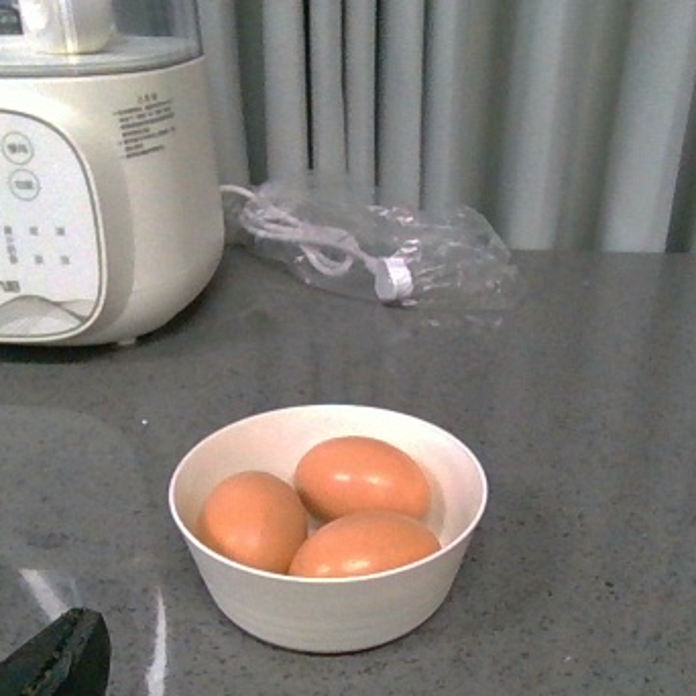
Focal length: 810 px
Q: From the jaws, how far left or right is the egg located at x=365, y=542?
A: left by 0.005 meters
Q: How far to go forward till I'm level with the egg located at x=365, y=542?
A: 0.147 meters
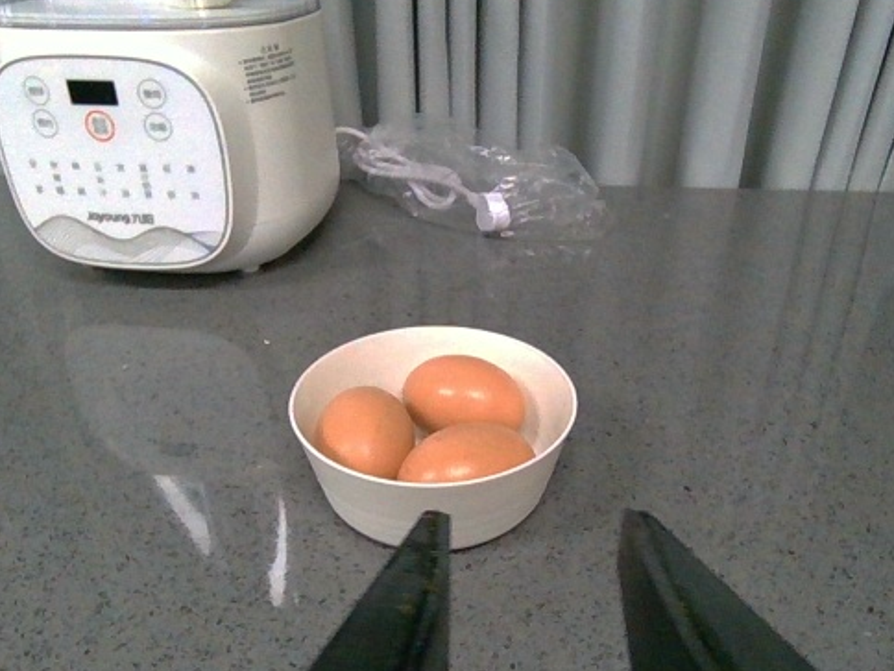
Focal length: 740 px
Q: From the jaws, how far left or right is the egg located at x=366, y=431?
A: left by 0.045 meters
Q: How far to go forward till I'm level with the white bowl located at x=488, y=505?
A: 0.133 meters
